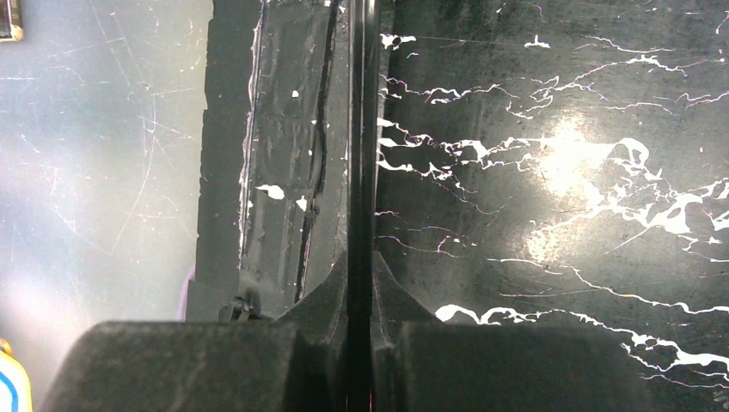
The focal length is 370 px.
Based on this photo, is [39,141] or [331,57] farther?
[39,141]

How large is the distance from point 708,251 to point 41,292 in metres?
0.707

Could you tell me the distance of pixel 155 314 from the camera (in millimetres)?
425

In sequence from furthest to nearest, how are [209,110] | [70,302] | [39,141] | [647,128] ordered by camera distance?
[70,302] > [39,141] > [209,110] > [647,128]

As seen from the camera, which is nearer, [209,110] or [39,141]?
[209,110]

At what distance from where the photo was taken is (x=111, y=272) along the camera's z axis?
43.8 centimetres

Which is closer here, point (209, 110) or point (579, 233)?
point (579, 233)

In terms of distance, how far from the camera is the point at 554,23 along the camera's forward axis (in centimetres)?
25.3

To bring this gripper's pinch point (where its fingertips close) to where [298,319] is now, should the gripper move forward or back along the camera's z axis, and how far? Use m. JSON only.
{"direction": "back", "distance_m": 0.068}

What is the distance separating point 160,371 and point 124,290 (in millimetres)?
491

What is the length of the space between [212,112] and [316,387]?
0.351m

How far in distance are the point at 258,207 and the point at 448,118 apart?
19.4 centimetres

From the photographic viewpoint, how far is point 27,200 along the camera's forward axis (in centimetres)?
46.9

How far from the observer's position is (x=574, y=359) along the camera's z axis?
3.3cm

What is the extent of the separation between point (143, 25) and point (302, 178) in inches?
8.88

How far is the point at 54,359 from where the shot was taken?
50.3cm

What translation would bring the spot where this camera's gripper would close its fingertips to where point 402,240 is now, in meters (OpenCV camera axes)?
(0.039, 0.008, 0.165)

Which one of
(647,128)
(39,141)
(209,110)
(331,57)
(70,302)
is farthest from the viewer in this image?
(70,302)

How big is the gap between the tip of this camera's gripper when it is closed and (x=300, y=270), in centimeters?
21.8

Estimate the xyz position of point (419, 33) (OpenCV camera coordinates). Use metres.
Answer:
(0.042, -0.134, 0.283)

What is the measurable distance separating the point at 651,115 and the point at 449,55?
141 millimetres

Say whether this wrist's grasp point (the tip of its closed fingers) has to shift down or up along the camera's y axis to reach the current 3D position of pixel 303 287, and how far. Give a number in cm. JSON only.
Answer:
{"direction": "down", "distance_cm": 5.8}

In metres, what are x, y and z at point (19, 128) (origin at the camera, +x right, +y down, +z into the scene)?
(-0.424, -0.100, 0.452)

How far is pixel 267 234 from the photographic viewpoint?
0.360 m

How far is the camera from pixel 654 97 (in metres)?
0.241

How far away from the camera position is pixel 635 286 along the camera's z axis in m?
0.263

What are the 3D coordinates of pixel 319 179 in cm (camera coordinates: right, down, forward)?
(-4.1, -2.7, 33.5)
